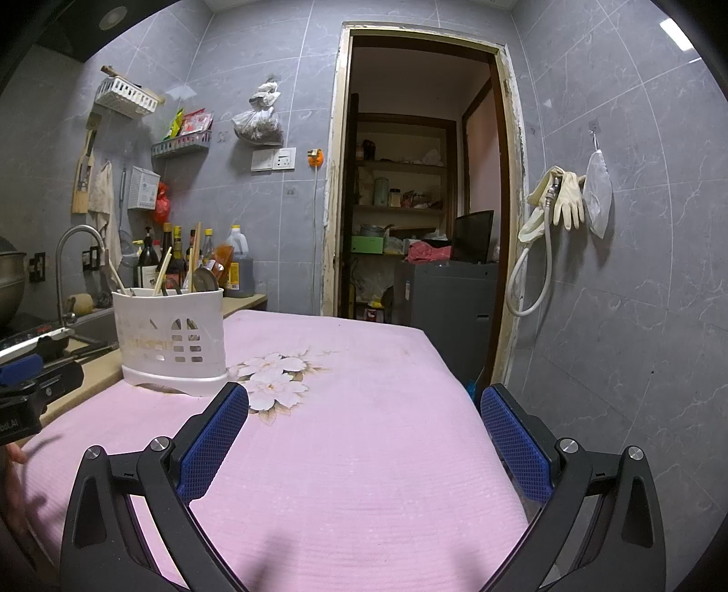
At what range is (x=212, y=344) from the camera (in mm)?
302

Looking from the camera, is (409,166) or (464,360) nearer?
(464,360)

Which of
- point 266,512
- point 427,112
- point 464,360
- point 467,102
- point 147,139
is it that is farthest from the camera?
point 427,112

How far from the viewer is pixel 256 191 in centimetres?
91.5

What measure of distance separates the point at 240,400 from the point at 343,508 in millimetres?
130

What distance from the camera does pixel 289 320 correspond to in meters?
0.638

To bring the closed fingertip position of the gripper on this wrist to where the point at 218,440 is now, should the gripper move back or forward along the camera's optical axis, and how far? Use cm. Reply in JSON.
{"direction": "back", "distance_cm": 4.9}

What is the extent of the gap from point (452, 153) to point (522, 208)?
4.492 feet

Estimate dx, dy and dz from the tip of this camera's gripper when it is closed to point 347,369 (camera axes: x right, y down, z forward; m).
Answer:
(-0.022, 0.061, 0.286)

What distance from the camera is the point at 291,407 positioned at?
0.299 m

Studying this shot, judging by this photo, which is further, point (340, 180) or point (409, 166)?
point (409, 166)

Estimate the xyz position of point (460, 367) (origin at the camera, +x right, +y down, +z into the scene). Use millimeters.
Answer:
(530, 336, 1399)

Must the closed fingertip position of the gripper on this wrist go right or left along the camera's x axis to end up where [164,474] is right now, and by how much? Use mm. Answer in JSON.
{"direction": "left", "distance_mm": 54}

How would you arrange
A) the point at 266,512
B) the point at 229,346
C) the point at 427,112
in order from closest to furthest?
the point at 266,512
the point at 229,346
the point at 427,112

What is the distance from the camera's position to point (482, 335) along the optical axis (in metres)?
1.375

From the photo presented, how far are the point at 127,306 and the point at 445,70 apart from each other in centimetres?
226.1

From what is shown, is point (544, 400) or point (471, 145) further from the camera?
point (471, 145)

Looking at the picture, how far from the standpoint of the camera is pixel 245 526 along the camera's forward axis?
132mm

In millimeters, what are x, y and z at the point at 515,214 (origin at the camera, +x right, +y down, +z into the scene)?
(599, -348, 927)

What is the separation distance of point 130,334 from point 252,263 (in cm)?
67.9

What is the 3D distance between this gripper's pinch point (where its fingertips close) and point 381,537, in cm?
11.9

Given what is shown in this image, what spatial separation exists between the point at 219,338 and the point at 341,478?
0.720ft

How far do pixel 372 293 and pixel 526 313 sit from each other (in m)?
1.465

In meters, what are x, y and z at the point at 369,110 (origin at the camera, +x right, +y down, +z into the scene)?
(0.071, -1.609, 1.930)

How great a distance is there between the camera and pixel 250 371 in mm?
374

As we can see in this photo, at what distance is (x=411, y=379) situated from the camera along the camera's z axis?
1.252 ft

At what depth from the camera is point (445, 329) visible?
1364mm
